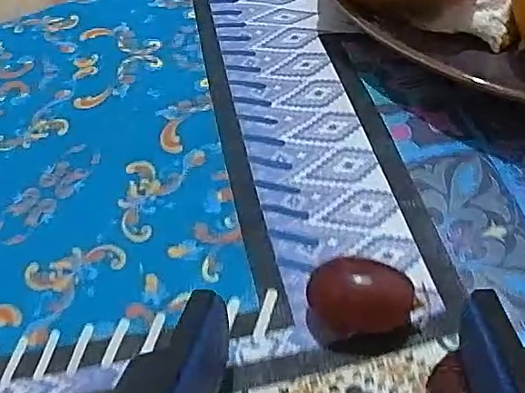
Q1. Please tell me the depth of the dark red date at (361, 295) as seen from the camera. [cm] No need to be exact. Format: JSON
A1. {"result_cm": 13}

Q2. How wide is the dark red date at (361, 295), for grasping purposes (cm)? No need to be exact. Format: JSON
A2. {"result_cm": 2}

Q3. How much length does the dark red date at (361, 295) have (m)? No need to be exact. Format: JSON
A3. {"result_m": 0.03}

